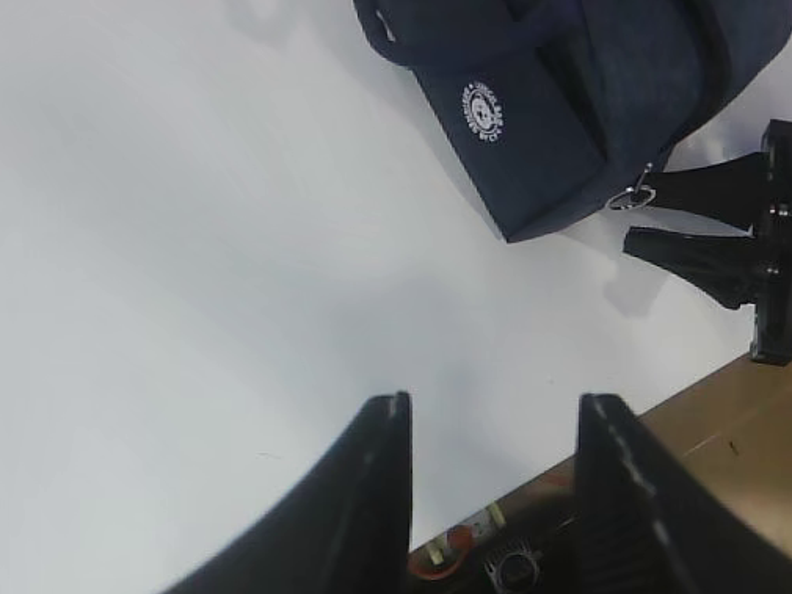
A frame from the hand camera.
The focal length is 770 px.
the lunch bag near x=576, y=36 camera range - 32 cm.
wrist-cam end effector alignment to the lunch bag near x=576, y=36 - 3 cm right; 4 cm up.
